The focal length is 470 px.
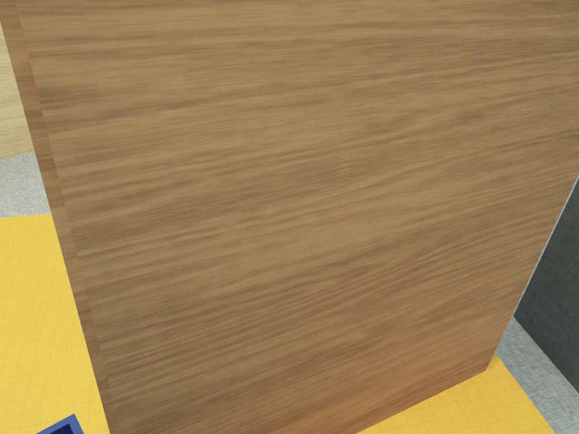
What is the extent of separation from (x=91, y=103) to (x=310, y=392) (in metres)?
0.347

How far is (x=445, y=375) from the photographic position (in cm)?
59.4

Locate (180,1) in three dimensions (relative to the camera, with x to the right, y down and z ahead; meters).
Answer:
(-0.049, -0.098, 0.215)

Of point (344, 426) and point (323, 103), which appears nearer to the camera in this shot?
point (323, 103)

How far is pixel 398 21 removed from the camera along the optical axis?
0.905 ft

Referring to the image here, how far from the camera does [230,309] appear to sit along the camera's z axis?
1.121ft

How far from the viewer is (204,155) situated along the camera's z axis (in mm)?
263

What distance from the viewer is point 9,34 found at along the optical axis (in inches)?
7.64

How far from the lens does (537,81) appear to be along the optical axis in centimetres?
36.6

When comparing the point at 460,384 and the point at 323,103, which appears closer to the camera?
the point at 323,103

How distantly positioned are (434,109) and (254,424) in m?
0.321

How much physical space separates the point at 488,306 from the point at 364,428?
20.6cm

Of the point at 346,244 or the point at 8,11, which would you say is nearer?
the point at 8,11

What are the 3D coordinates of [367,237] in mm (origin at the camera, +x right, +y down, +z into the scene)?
(61, 16, 371)

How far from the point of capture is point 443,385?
609mm

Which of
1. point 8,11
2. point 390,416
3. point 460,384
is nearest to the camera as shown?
point 8,11

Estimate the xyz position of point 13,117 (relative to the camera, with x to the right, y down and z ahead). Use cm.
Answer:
(-141.8, -51.3, 242.5)

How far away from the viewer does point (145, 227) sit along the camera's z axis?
27.0cm

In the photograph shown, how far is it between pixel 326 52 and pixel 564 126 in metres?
0.270

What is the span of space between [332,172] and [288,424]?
11.27 inches

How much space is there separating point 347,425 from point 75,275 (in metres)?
0.387

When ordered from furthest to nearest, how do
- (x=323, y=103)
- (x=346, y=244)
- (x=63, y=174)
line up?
(x=346, y=244), (x=323, y=103), (x=63, y=174)

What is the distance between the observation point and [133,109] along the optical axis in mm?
231
